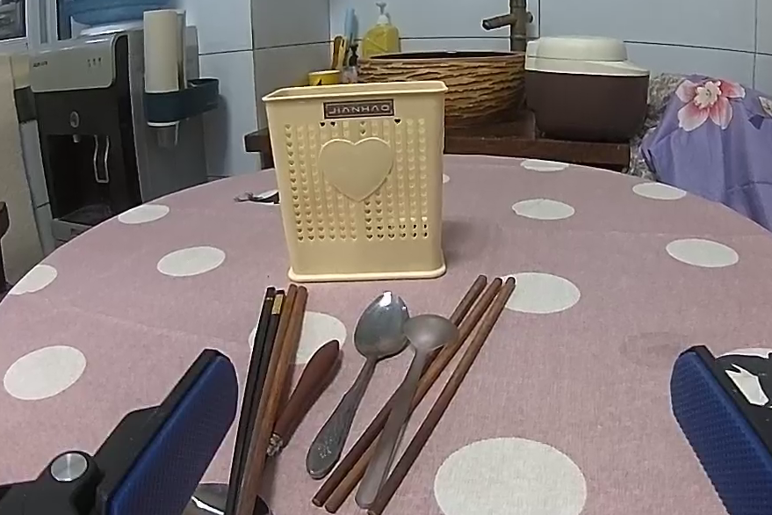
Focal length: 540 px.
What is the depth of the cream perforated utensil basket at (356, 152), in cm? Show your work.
Real size ≈ 12.9 cm
Edge pixels: (279, 184), (441, 179)
Apparent size = sqrt((441 - 279)^2 + (184 - 179)^2) = 162 px
Distance from the camera = focal length * real size / apparent size = 540 * 12.9 / 162 = 43.0 cm
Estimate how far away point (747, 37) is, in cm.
124.3
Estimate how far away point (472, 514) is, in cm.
21.2
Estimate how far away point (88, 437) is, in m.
0.24
